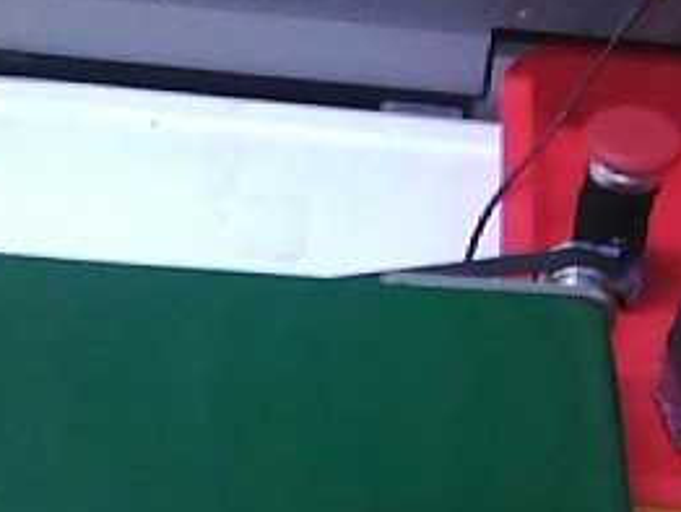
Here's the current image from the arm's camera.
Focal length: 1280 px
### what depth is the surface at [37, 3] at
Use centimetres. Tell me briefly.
The surface at [37, 3] is at a depth of 59.8 cm.

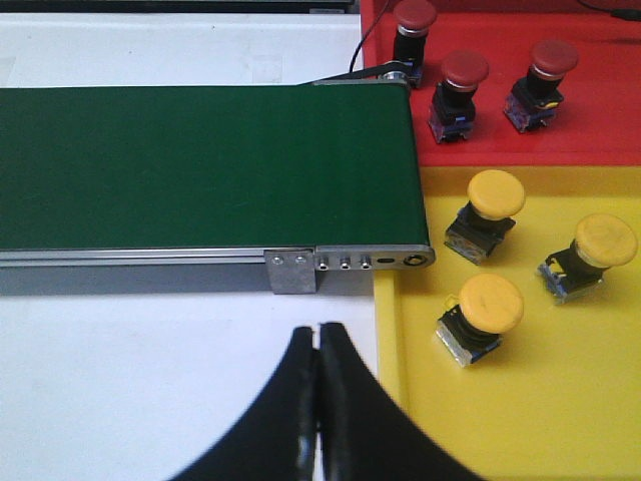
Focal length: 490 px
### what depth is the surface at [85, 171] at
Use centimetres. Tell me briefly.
The surface at [85, 171] is at a depth of 35.9 cm.

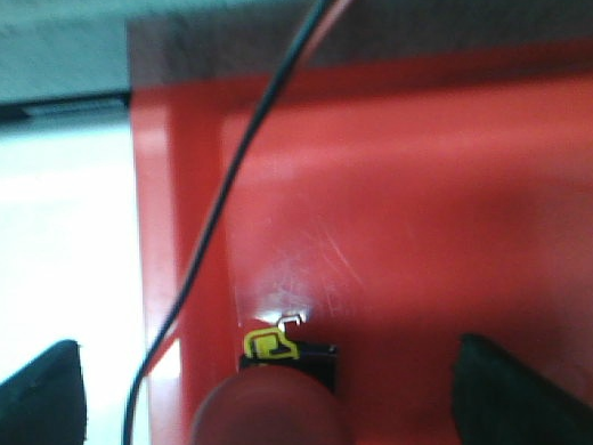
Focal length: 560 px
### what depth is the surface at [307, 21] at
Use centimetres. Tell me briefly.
The surface at [307, 21] is at a depth of 12.2 cm.

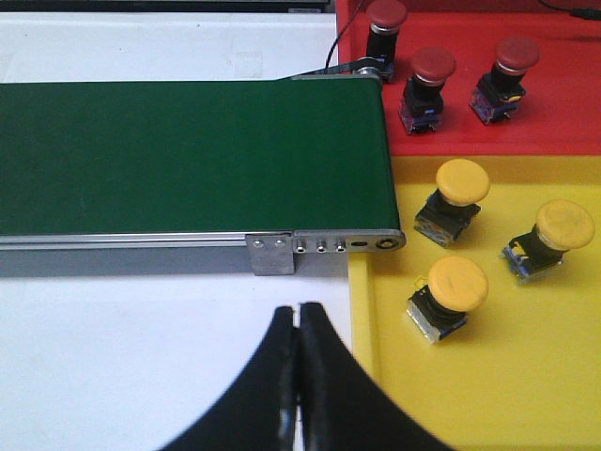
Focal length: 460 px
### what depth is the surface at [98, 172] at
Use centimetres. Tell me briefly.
The surface at [98, 172] is at a depth of 35.4 cm.

